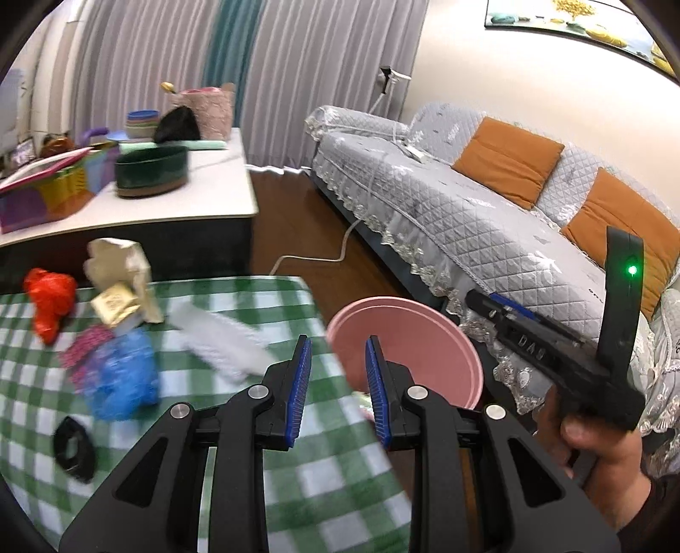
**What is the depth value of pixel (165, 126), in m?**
0.507

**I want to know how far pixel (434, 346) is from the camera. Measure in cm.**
45.1

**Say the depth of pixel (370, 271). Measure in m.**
1.026

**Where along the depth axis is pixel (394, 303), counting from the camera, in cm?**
45.7

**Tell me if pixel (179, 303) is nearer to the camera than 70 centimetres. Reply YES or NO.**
YES.

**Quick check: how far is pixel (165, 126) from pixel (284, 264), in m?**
0.629

